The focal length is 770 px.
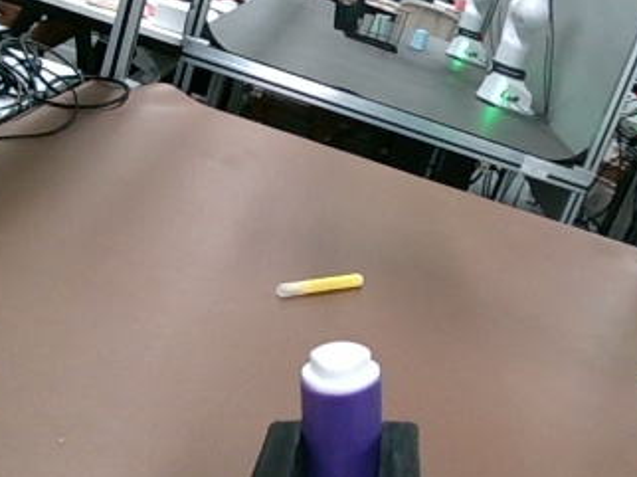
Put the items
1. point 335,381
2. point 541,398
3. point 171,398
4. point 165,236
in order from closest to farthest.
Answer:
point 335,381
point 171,398
point 541,398
point 165,236

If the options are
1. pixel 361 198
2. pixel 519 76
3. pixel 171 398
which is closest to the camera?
pixel 171 398

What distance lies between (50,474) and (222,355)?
0.742 ft

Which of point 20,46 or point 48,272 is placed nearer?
point 48,272

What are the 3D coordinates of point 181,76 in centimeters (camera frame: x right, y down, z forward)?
(-38.0, -45.5, 214.9)

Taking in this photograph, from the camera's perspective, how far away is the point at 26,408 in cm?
61.3

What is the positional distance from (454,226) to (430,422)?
63.0 cm

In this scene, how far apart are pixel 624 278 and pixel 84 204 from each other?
3.093 feet

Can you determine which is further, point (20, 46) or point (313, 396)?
point (20, 46)

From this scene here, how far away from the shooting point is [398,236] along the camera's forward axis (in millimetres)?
1213

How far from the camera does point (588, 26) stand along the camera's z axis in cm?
256.0

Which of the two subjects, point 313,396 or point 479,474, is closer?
point 313,396

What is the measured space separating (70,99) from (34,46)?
197 mm

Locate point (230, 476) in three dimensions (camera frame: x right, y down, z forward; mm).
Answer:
(-66, 181, 611)

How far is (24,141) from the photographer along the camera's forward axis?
1.096 meters

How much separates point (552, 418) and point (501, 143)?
1515 mm

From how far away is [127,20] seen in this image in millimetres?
1450

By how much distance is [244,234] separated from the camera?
1.032 m

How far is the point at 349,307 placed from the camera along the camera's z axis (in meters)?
0.935

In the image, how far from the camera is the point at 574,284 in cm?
126.3

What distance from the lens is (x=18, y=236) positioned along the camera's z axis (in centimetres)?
84.7

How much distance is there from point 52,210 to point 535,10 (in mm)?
2212

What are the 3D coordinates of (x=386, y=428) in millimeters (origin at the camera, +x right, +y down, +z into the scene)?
(14, 38, 158)
